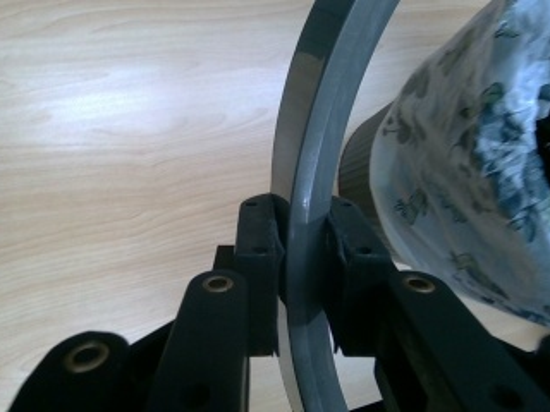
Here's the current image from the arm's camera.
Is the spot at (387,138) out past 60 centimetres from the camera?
No
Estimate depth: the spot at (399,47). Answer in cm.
Depth: 48.2 centimetres.
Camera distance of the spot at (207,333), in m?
0.060 metres from the camera.
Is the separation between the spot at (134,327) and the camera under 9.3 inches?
No
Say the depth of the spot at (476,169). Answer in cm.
21.3 centimetres, roughly.
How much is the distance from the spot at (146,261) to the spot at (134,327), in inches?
I get 2.7 inches.
